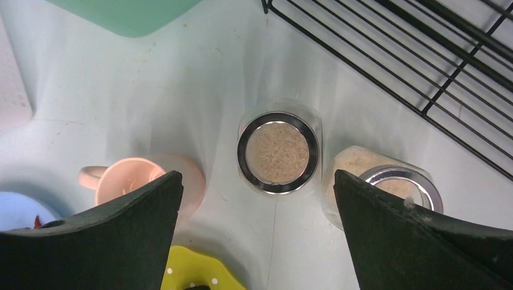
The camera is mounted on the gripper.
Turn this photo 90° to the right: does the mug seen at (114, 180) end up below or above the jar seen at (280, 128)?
Above.

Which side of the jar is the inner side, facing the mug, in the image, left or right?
Left.

